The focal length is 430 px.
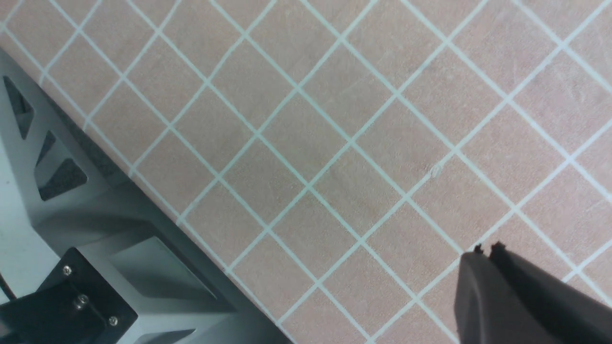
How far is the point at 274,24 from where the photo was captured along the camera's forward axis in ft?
0.903

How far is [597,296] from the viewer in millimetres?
249

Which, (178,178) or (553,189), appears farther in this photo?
(178,178)

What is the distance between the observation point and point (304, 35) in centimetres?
27.2

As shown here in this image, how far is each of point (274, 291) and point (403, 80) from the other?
6.26 inches

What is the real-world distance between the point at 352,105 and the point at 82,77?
0.634ft

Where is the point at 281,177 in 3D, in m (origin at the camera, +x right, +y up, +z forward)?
(-0.022, 0.001, 0.283)

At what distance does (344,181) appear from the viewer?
0.899ft

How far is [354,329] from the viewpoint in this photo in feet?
0.919

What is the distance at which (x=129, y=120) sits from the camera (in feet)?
0.994

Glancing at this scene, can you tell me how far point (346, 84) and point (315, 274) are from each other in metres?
0.124

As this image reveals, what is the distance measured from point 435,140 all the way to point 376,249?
7.7 centimetres

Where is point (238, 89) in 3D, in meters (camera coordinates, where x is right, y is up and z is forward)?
(-0.050, 0.059, 0.284)

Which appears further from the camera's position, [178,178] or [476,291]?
[178,178]

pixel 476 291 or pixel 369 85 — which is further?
pixel 369 85

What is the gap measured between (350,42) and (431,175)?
95 mm

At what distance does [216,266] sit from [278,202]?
0.214ft

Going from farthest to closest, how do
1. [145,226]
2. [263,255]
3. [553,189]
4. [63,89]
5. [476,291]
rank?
[145,226]
[63,89]
[263,255]
[553,189]
[476,291]

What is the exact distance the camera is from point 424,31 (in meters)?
0.256

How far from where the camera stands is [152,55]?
0.295 metres

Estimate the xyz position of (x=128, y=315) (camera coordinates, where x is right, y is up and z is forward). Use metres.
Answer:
(-0.138, -0.100, 0.323)

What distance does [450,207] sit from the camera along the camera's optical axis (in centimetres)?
26.2

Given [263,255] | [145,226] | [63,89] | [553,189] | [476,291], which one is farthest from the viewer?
[145,226]
